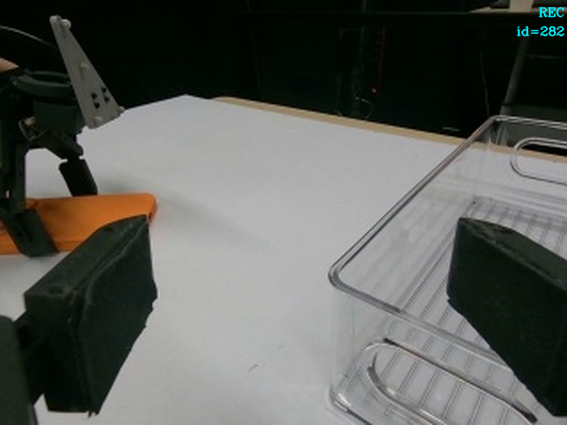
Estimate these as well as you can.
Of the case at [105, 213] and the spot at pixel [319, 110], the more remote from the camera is the spot at pixel [319, 110].
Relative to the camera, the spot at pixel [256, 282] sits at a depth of 25.6 centimetres.
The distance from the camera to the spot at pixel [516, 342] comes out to 7.9 centimetres.
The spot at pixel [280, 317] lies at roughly 22.8 centimetres from the camera.
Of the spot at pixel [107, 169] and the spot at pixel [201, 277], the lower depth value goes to the spot at pixel [201, 277].
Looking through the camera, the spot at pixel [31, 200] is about 33.0 centimetres away.
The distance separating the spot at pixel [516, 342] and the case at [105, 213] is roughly 31.1 centimetres.
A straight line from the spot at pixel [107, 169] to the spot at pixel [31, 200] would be 10.9 centimetres long.
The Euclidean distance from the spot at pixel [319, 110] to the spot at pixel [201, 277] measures 165.6 centimetres.
